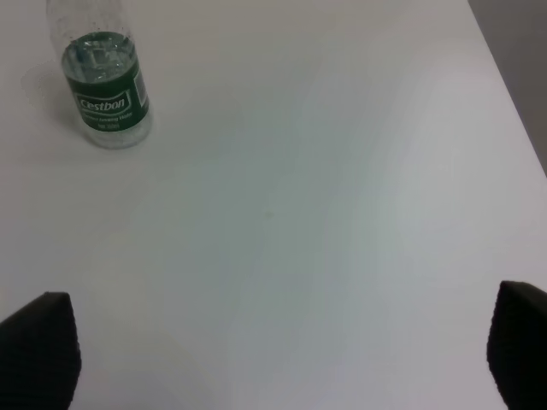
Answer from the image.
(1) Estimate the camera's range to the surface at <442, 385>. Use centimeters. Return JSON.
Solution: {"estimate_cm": 34.6}
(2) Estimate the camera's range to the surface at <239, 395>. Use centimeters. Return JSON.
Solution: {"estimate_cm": 32.7}
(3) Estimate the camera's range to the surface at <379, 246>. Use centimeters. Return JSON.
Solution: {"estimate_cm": 40.8}
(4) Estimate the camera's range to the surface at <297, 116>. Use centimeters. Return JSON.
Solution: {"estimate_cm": 48.6}
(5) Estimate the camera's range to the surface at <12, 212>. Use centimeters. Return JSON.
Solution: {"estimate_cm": 38.8}
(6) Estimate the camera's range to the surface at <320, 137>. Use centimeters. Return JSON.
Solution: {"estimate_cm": 47.3}
